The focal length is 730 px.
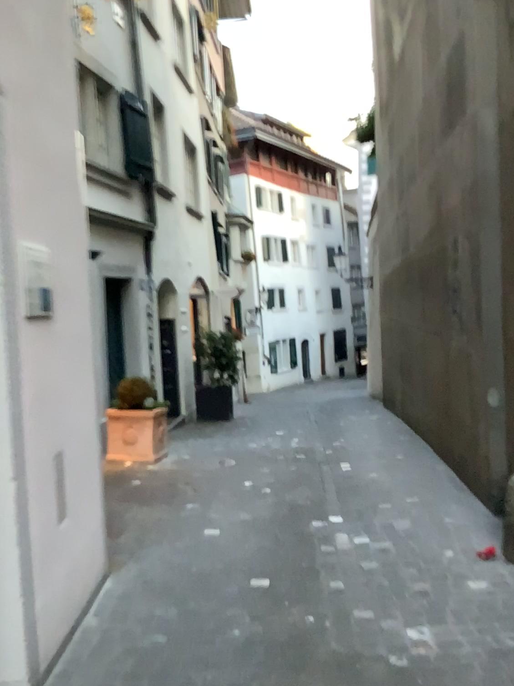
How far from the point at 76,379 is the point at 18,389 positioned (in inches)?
37.8

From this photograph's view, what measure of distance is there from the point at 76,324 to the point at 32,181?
0.92 meters

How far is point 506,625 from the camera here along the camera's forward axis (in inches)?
130

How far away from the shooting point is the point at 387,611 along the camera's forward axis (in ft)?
11.5

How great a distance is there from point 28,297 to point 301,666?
1.82 m

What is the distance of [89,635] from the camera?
10.7 feet

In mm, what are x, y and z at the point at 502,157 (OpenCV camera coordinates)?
(1624, -1228, 4815)

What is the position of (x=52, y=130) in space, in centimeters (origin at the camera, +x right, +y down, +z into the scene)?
(-97, -101, 337)

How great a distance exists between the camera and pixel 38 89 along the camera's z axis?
316 cm

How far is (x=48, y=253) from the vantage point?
126 inches

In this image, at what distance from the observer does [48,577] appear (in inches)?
119

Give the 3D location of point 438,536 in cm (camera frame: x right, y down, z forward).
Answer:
(112, 119, 461)

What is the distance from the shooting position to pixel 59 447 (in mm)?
3351

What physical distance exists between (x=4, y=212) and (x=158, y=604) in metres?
2.05

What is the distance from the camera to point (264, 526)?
16.3 feet

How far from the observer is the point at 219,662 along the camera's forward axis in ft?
9.80
